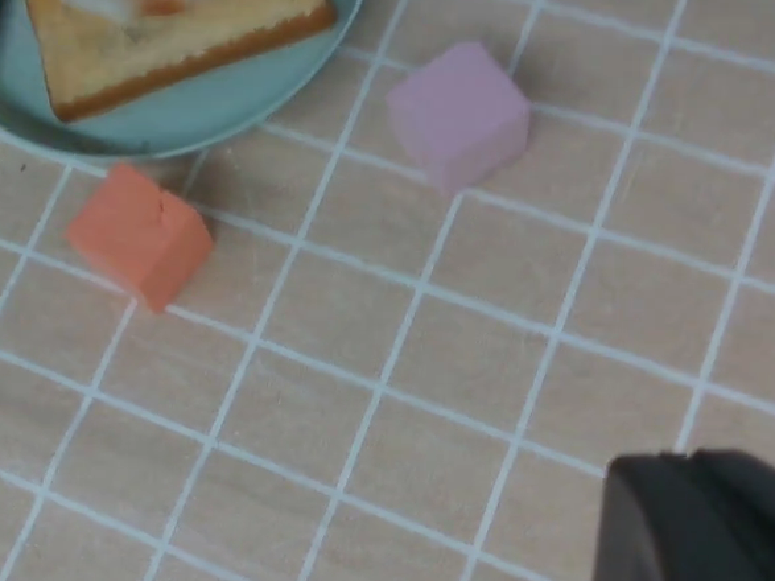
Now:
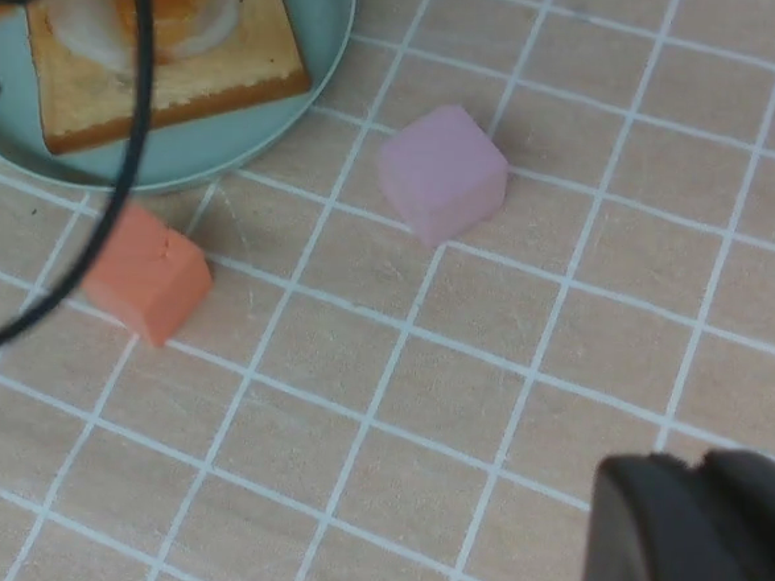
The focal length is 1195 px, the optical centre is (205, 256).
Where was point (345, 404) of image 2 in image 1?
[355, 371]
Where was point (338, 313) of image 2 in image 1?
[347, 272]
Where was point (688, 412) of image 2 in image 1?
[724, 373]
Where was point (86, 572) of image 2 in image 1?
[88, 555]
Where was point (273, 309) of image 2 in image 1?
[279, 269]
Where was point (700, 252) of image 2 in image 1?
[740, 195]
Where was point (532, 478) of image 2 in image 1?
[555, 448]
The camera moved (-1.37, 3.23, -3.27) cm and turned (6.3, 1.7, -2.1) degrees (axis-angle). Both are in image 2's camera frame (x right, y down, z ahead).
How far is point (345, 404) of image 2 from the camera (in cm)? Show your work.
Match in image 1: (355, 371)
Lens distortion: small
Without the rotation = (355, 371) rotated by (-6.3, -1.7, 2.1) degrees = (315, 510)
Shift in y = 510 - 404 = 106 px
Pixels from centre = 510 - 256 = 254 px
Depth = (focal length * move down - pixels from centre * move ahead) / shift = (1195 * 3.23 - 254 * (-3.27)) / 106 = (3859.85 - (-830.58)) / 106 = 4690.43 / 106 = 44.2 cm
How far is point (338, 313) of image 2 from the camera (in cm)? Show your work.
Match in image 1: (347, 272)
Lens distortion: small
Without the rotation = (347, 272) rotated by (-6.3, -1.7, 2.1) degrees = (309, 408)
Shift in y = 408 - 313 = 95 px
Pixels from centre = 408 - 256 = 152 px
Depth = (focal length * move down - pixels from centre * move ahead) / shift = (1195 * 3.23 - 152 * (-3.27)) / 95 = (3859.85 - (-497.04)) / 95 = 4356.89 / 95 = 45.9 cm
